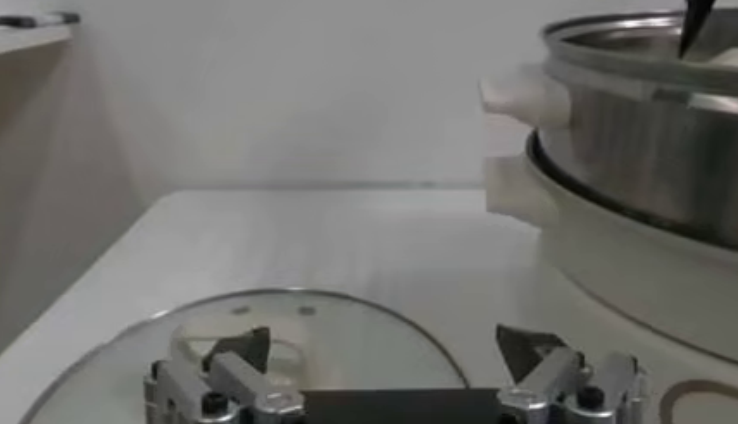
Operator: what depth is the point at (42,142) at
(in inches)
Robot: 28.2
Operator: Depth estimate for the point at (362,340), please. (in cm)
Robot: 42.1
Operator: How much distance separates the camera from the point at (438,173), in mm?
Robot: 703
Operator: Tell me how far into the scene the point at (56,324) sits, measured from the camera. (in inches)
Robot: 18.0
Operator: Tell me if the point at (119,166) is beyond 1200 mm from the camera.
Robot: no
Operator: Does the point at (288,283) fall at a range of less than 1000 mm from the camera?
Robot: yes
